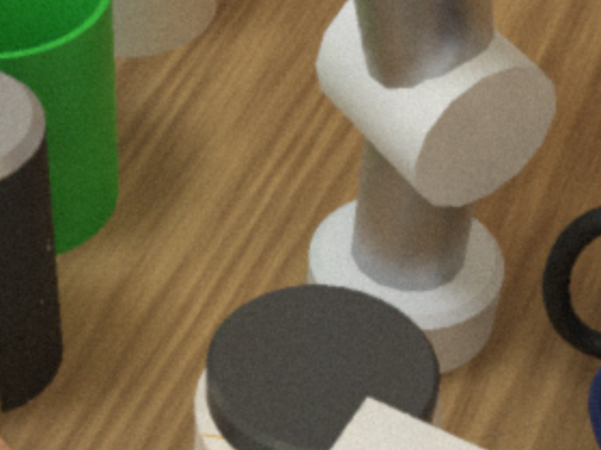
**How far away does point (x=298, y=20) sit from the point where this was shot (meters)? Number only.**
0.752

**What depth would a depth sensor at the camera report for point (x=556, y=250) (meters)? Number only.**
0.540

**What's the camera depth reading for point (x=113, y=233) (meters)? Number only.**
0.635

**Is distance camera to point (x=414, y=216) smaller than 1.3 m? True or false?**
true

